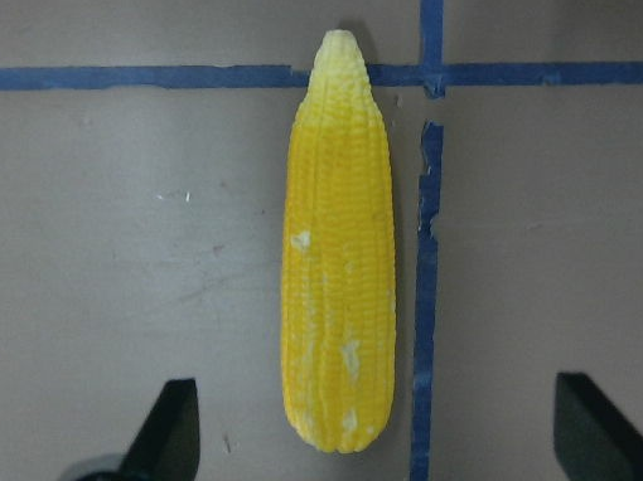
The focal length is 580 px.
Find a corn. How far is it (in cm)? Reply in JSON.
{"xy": [338, 273], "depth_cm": 23.0}
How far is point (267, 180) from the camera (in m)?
0.271
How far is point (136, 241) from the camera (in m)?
0.279
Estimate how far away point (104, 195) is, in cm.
27.2
